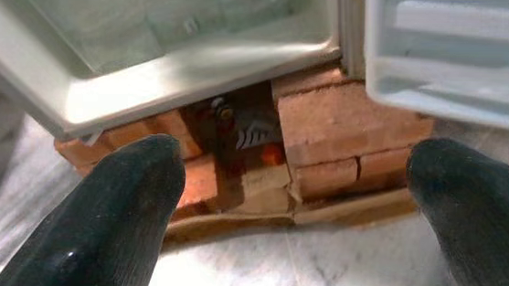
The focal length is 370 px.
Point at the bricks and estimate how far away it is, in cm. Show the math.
Location: (347, 135)
Edge pixels: (349, 83), (362, 154)
Size in the image = √((362 - 349)² + (154 - 83)²) = 72 px
Real size ≈ 10.7 cm
Distance from the camera = focal length × real size / size in the image = 370 × 10.7 / 72 = 55.0 cm
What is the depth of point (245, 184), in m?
0.714
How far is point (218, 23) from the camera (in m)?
0.568
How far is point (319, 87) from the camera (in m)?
0.564
